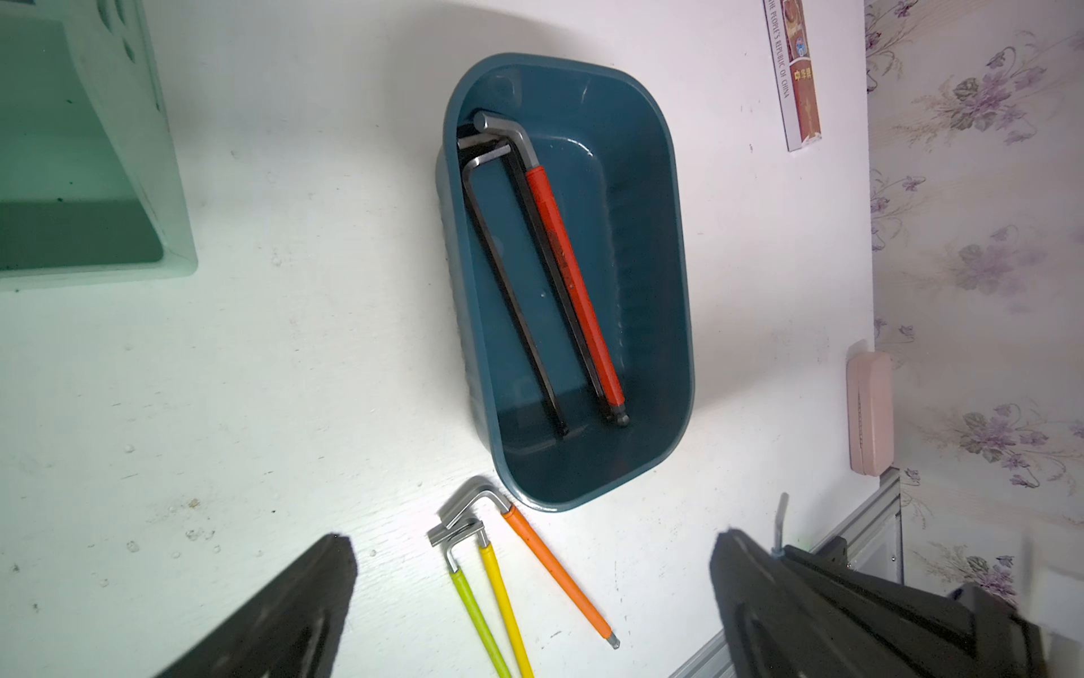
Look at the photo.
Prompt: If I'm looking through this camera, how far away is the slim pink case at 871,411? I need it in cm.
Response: 52.9 cm

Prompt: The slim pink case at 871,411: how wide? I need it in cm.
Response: 6.9 cm

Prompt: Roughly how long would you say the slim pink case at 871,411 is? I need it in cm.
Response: 17.0 cm

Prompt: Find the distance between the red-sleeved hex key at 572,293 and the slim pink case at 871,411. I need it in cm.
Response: 51.9 cm

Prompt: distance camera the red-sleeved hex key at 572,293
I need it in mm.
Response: 289 mm

